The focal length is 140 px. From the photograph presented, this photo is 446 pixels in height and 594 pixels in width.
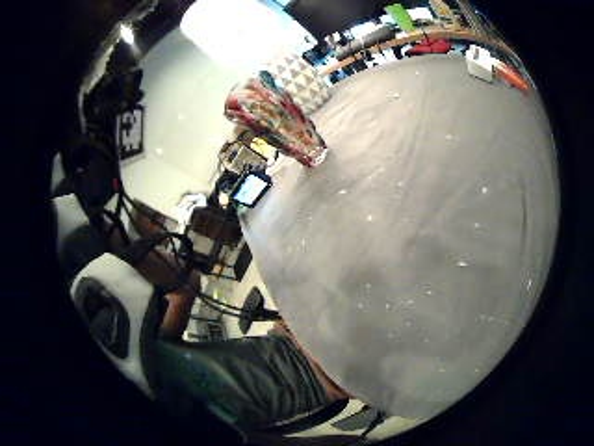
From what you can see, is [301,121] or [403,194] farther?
[301,121]

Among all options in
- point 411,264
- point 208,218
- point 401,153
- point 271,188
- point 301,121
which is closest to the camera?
point 411,264

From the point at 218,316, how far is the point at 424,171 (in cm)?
336.5

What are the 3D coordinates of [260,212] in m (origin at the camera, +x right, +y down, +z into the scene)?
(-0.120, 0.030, 0.431)

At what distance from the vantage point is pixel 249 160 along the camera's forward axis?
93.0 centimetres

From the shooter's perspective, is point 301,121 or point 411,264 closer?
point 411,264

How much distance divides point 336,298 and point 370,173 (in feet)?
0.591

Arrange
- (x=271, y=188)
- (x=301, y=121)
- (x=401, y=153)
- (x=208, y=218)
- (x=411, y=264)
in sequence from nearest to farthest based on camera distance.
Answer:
(x=411, y=264) < (x=401, y=153) < (x=301, y=121) < (x=271, y=188) < (x=208, y=218)

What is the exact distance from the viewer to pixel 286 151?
29.9 cm

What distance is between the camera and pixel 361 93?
34.8cm

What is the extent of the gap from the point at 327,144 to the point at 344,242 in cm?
25.5

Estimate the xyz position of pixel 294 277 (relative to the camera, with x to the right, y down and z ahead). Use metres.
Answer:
(-0.009, 0.121, 0.215)

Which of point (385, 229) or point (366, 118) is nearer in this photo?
point (385, 229)

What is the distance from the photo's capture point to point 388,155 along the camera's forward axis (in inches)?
7.48

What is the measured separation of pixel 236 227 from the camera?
106.42 inches

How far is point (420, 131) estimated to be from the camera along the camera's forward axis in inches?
6.29

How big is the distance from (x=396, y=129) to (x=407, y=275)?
22.4cm

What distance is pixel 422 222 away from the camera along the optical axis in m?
0.123

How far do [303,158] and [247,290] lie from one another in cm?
252.5

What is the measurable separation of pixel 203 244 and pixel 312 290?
337.3 centimetres

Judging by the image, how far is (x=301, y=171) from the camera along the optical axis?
36.6 cm

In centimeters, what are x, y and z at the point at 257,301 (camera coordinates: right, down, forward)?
(-18.1, 41.9, 51.6)

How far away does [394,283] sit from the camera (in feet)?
0.389
